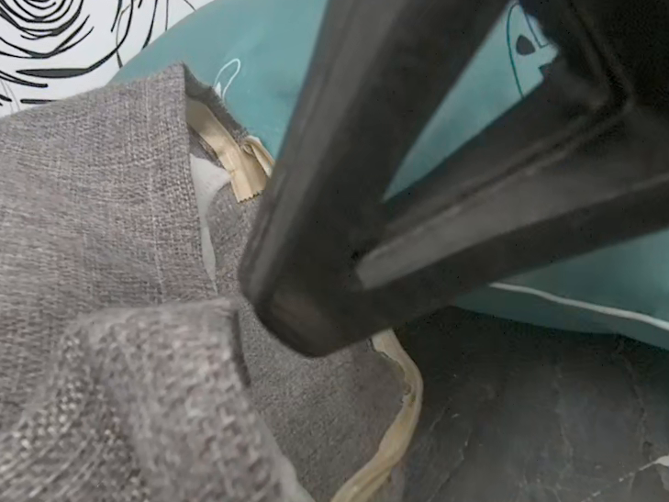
**Question:** Range to the point at (98, 413)? Give it in centimetres.
**Answer:** 8.0 cm

**Question:** I want to know how far the point at (295, 207) is from the camera. Give it in centimetres.
**Answer:** 8.0 cm

**Question:** Give me the depth of the point at (315, 279). Give it in centimetres.
**Answer:** 8.5 cm

**Question:** Tell me the distance from the viewpoint to the point at (637, 183). Give it in centimetres.
**Answer:** 6.7 cm

**Question:** From the camera's point of view, which is nearer: the point at (301, 313) or the point at (88, 16)?
**Answer:** the point at (301, 313)

**Question:** Give the depth of the point at (215, 428) relative to the camera. Give it in centimetres.
**Answer:** 7.5 cm

